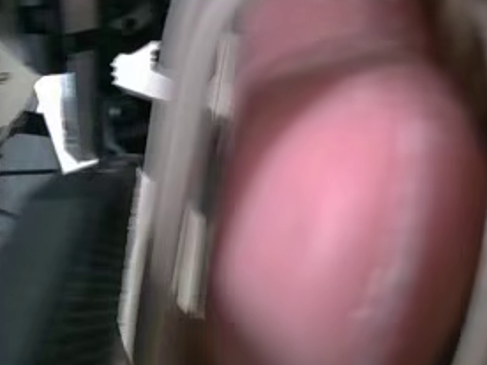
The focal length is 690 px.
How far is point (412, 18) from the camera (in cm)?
6.8
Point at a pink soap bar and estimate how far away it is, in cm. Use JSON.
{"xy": [350, 233], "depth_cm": 5.9}
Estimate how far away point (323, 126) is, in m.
0.064
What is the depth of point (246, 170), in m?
0.069
